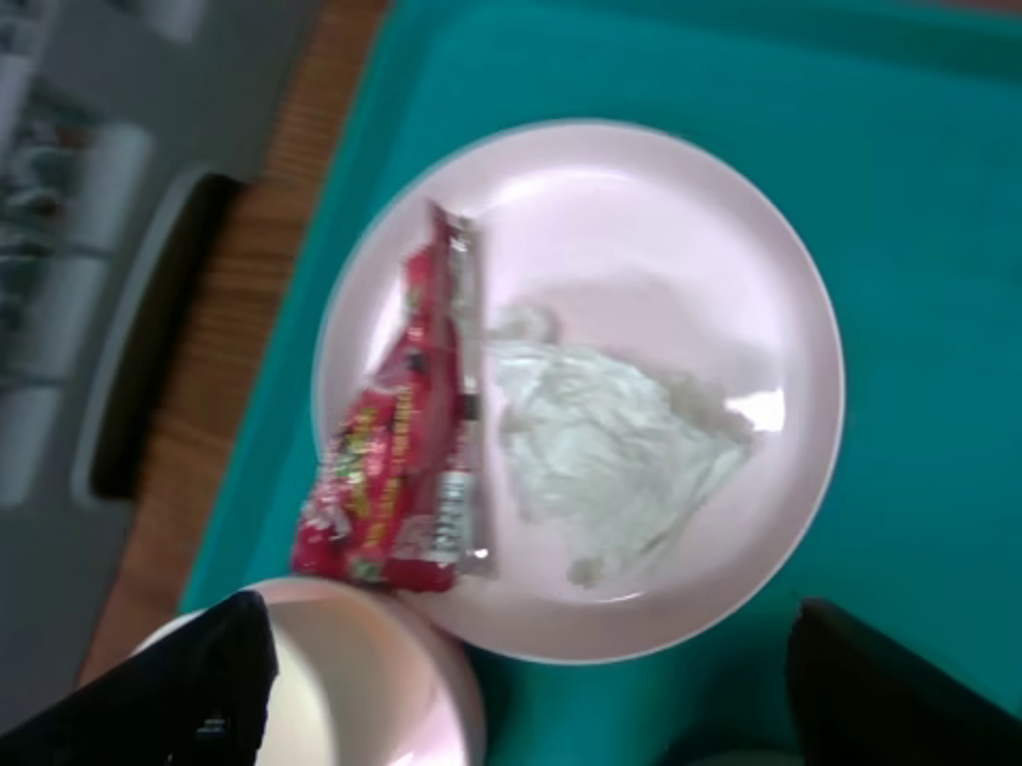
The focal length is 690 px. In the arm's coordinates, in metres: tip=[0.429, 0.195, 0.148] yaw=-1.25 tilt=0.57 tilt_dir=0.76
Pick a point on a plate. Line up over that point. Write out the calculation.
Plate: pixel (633, 237)
Spot straight below the gripper: (639, 515)
Offset right in the image ~ -0.002 m
Offset up in the image ~ 0.098 m
Image right, in the arm's axes = (cos(yaw), sin(yaw)) = (cos(-1.25), sin(-1.25)) = (0.315, -0.949)
Image up, in the arm's axes = (-sin(yaw), cos(yaw)) = (0.949, 0.315)
Move = offset right * image right + offset up * image up = -0.002 * (0.315, -0.949) + 0.098 * (0.949, 0.315) = (0.092, 0.033) m
Target = tip + move = (0.429, 0.195) + (0.092, 0.033) = (0.521, 0.228) m
Length of the move = sqrt(0.092**2 + 0.033**2) = 0.098 m
Lined up to begin with (within 0.02 m)? 0.098 >= 0.02, so no
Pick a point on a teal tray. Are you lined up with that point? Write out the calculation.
Teal tray: pixel (974, 147)
Spot straight below the gripper: (639, 515)
Offset right in the image ~ 0.110 m
Offset up in the image ~ 0.122 m
Image right, in the arm's axes = (cos(yaw), sin(yaw)) = (cos(-1.25), sin(-1.25)) = (0.315, -0.949)
Image up, in the arm's axes = (-sin(yaw), cos(yaw)) = (0.949, 0.315)
Move = offset right * image right + offset up * image up = 0.110 * (0.315, -0.949) + 0.122 * (0.949, 0.315) = (0.150, -0.066) m
Target = tip + move = (0.429, 0.195) + (0.150, -0.066) = (0.579, 0.129) m
Length of the move = sqrt(0.150**2 + (-0.066)**2) = 0.164 m
Lined up (within 0.02 m)? 0.164 >= 0.02, so no
